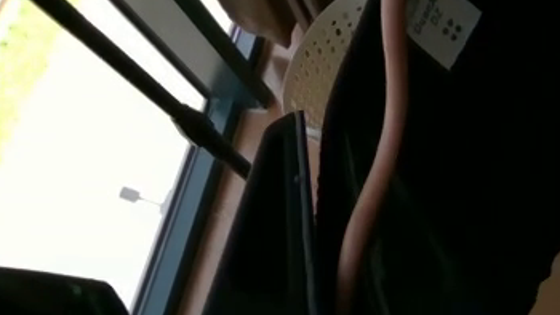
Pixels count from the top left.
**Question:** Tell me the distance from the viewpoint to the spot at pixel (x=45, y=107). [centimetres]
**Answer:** About 130.9 centimetres.

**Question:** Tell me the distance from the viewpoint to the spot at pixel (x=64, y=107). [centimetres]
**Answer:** About 134.9 centimetres.

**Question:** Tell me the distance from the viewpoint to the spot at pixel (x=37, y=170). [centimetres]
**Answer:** About 131.4 centimetres.

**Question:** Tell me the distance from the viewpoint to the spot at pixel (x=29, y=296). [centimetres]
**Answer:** About 49.0 centimetres.

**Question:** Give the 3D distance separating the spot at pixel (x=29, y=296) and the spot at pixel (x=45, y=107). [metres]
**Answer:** About 0.928 metres.

